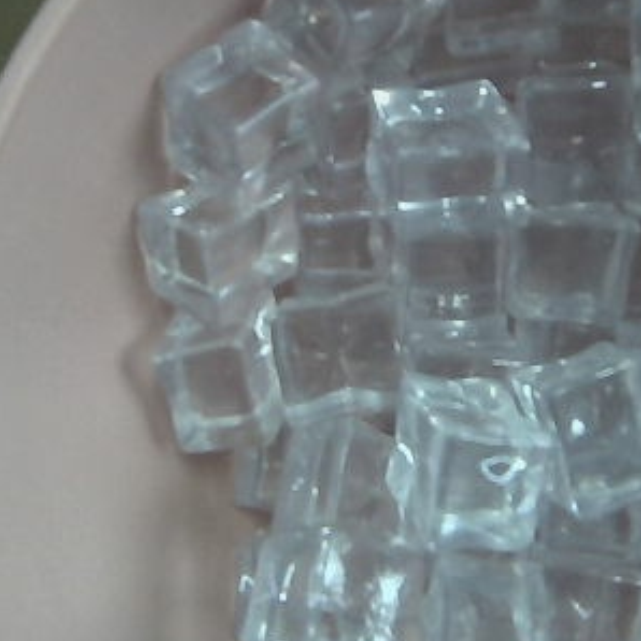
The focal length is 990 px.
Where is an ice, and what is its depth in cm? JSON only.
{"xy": [216, 375], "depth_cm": 18.7}
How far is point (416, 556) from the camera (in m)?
0.177
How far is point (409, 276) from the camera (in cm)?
18.3
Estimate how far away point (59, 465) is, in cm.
16.9
